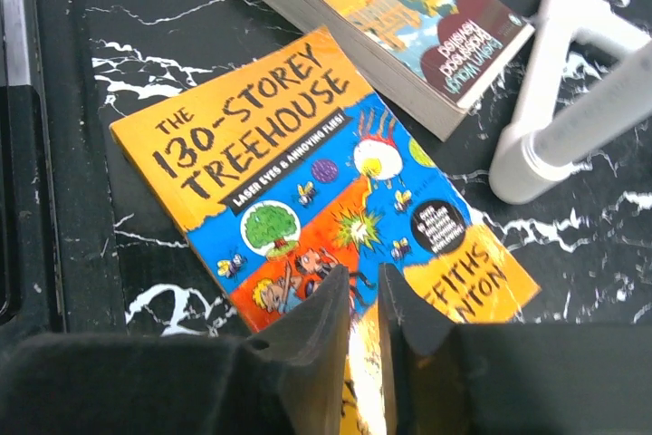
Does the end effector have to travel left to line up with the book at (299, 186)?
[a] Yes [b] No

[a] Yes

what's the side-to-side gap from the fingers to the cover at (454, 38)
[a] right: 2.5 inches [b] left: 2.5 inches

[a] right: 2.5 inches

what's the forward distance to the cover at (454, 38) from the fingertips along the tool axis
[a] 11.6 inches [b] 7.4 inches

[b] 7.4 inches

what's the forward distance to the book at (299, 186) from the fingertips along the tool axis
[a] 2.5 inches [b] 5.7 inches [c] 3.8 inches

[a] 2.5 inches

